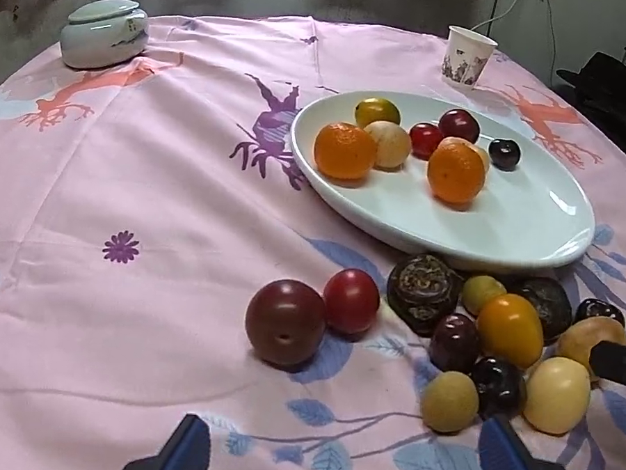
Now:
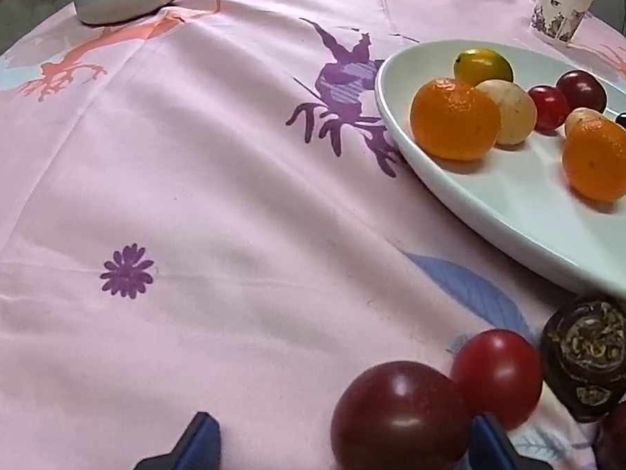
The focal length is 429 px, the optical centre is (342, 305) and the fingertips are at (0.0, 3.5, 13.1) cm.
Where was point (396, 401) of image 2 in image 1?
[282, 295]
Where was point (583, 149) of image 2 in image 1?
[438, 165]
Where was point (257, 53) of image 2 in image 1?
[209, 103]
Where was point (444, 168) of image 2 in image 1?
[333, 184]
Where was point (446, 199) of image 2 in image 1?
[331, 203]
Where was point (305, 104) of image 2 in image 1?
[243, 143]
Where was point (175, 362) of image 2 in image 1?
[153, 296]
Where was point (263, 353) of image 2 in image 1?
[208, 291]
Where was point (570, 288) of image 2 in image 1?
[410, 251]
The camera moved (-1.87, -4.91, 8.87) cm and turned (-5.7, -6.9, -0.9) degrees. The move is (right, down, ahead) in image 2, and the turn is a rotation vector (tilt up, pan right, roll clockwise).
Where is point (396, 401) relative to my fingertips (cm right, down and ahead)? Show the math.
In image 1: (282, 295)
Lens distortion: small
Corrected for the turn = (282, 295) rotated by (5.7, 6.9, 0.9) degrees = (334, 252)
Parallax in y = 252 - 401 = -149 px
Pixels from centre = 252 - 305 = -53 px
Depth = (focal length × move down - pixels from centre × move ahead) / parallax = (429 × (-4.91) - (-53) × 8.87) / (-149) = (-2106.39 - (-470.11)) / (-149) = -1636.28 / (-149) = 11.0 cm
Right of the camera = (x - centre x) × depth / focal length = (396 - 342) × 11.0 / 429 = 1.4 cm
Down from the camera = (y - centre y) × depth / focal length = (401 - 305) × 11.0 / 429 = 2.5 cm
Offset = (right, down, depth) - fingertips = (1.4, 2.5, 11.0) - (0.0, 3.5, 13.1) = (1.4, -1.0, -2.1) cm
Is that point where the fingertips would close? maybe
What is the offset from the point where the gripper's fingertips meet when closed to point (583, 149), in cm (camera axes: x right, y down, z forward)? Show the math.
In image 1: (438, 165)
Lens distortion: too large to triangulate
Depth ≈ 18.7 cm
Right of the camera ≈ 12.5 cm
Down from the camera ≈ -8.1 cm
Offset = (right, down, depth) - fingertips = (12.5, -8.1, 18.7) - (0.0, 3.5, 13.1) = (12.5, -11.6, 5.6) cm
Is that point where the fingertips would close? no
